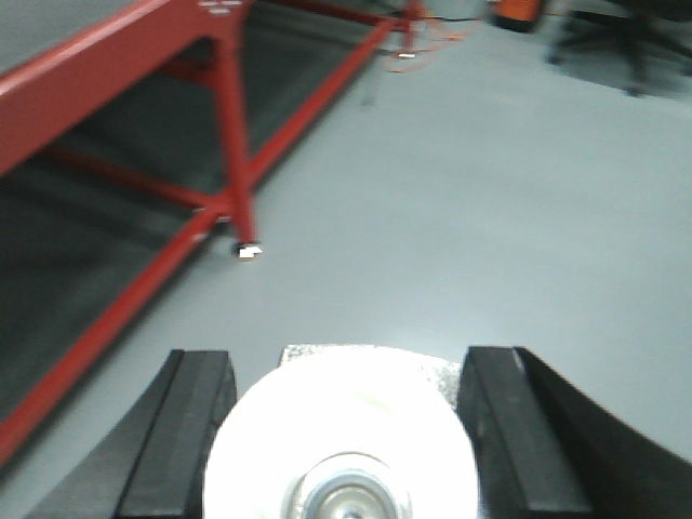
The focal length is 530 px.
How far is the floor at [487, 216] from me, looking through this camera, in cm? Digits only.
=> 161.1
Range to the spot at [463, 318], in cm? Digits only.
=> 135.0
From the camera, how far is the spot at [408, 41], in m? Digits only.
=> 2.322
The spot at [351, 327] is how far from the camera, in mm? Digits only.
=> 1325
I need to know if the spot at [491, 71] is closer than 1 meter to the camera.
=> no
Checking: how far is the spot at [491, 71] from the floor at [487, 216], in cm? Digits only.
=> 87.3
